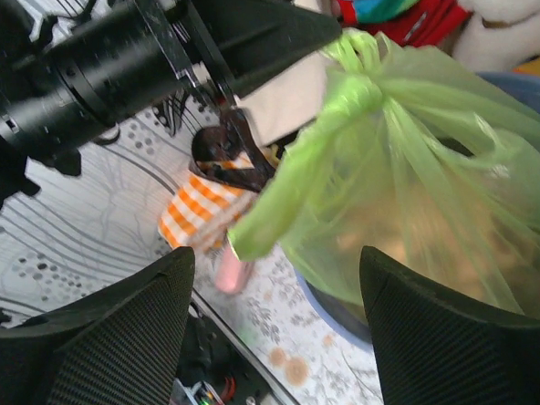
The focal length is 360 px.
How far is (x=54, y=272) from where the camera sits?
0.70m

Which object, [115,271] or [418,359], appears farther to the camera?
[115,271]

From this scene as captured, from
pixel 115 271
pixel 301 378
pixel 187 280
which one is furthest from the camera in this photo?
pixel 115 271

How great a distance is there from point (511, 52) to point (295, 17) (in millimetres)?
499

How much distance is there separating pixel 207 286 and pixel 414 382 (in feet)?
2.17

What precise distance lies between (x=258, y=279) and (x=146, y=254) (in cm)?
31.2

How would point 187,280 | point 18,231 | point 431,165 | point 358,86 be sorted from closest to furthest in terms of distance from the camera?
point 187,280
point 358,86
point 431,165
point 18,231

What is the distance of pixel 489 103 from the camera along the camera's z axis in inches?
8.19

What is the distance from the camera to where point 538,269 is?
0.24m

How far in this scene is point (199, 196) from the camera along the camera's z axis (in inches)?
29.12

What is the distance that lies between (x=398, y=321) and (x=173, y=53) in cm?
15.2

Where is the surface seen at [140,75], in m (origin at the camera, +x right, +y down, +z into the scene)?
(-0.067, -0.066, 0.185)

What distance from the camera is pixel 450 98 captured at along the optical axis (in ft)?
0.65

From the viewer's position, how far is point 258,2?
7.06 inches

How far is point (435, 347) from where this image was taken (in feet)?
0.25

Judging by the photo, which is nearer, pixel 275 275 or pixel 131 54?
pixel 131 54

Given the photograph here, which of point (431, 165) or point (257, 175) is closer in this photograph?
point (431, 165)

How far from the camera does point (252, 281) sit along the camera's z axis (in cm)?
66.4

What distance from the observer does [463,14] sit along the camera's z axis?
534 mm

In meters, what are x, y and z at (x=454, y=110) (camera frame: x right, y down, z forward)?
(0.104, -0.051, 0.197)

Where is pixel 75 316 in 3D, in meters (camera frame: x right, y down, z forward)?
(-0.043, 0.025, 0.078)

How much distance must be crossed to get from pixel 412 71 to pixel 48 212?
2.216ft

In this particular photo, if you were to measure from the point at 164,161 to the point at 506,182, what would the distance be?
0.68 metres
